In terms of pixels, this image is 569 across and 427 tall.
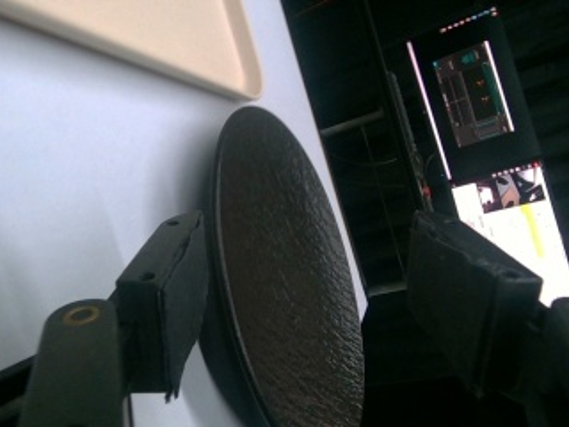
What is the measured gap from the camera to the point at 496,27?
4.984 ft

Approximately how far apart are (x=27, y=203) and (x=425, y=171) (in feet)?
5.584

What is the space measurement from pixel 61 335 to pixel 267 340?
0.151 metres

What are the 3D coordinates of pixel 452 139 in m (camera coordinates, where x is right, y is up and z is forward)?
(0.695, 0.306, 1.615)

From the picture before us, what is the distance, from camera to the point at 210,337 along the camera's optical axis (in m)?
0.155

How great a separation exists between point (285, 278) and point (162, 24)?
158mm

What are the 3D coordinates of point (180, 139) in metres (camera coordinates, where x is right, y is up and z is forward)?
(-0.051, 0.036, 0.187)

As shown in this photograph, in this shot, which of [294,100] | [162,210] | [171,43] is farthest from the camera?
[294,100]

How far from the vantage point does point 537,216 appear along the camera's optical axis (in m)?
1.550

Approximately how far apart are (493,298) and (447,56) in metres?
1.760

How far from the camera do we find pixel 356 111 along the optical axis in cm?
177.4

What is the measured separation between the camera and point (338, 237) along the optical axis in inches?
13.12

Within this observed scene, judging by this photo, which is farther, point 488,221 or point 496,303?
point 488,221

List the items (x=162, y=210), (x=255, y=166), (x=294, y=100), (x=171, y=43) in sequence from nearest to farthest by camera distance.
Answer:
(x=162, y=210)
(x=171, y=43)
(x=255, y=166)
(x=294, y=100)

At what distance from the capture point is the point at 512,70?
1.523 metres

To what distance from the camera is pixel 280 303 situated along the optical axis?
22.6cm

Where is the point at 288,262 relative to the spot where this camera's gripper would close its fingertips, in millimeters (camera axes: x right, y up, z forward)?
(-3, -25, 140)

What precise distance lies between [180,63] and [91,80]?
0.067 metres

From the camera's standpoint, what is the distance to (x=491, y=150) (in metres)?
1.575

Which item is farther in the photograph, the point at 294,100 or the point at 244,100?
the point at 294,100

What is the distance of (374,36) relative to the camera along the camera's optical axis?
113.6cm

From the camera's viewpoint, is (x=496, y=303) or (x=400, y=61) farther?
(x=400, y=61)

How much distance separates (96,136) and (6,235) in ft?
0.169

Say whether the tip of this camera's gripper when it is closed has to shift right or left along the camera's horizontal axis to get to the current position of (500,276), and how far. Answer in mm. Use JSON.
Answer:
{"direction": "right", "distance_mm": 32}

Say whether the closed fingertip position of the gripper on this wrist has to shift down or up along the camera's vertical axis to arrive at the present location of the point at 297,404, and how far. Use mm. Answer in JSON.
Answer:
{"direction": "down", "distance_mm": 93}

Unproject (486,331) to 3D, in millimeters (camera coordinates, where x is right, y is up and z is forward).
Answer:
(37, -21, 71)

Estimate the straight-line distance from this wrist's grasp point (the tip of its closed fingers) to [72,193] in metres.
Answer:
0.075
